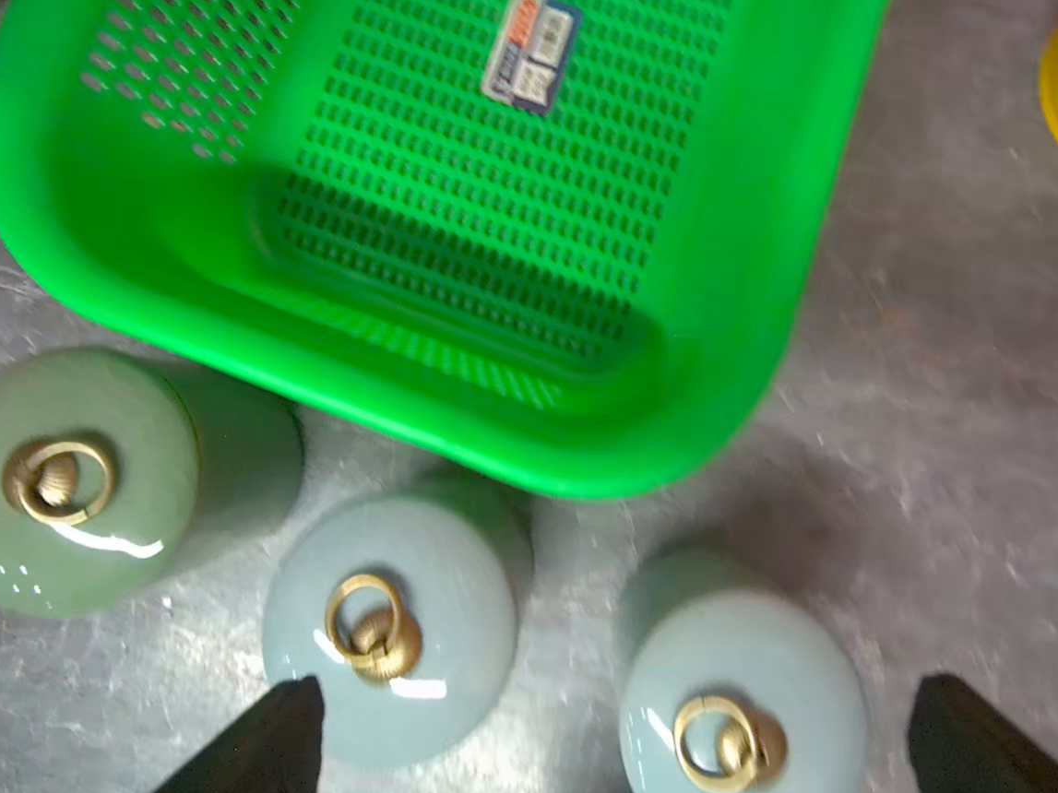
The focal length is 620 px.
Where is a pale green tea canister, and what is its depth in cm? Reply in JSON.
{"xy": [115, 465], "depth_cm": 19.5}
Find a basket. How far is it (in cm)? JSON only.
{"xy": [257, 173], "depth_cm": 29.1}
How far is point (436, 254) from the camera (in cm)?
29.5
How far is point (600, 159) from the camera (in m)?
0.304
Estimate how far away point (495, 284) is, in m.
0.296
